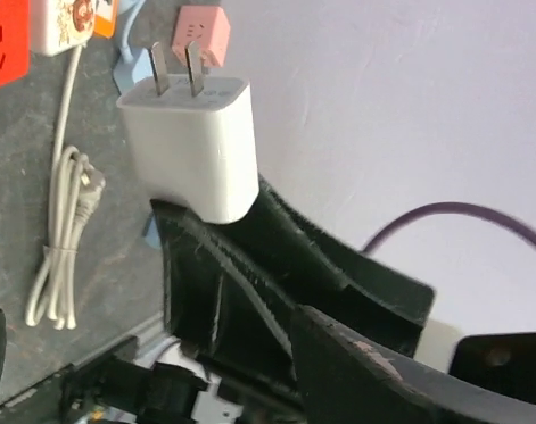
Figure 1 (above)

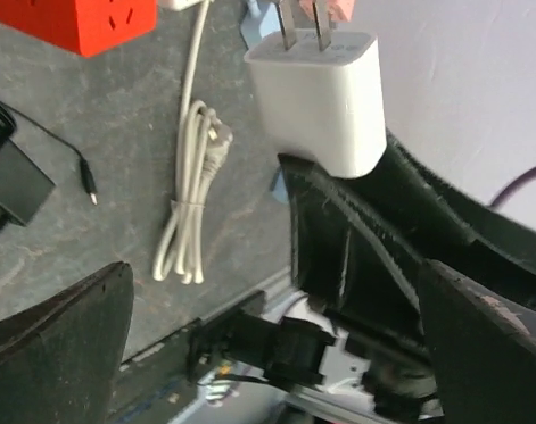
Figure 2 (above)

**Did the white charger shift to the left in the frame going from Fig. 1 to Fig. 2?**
no

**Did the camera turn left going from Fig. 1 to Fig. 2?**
yes

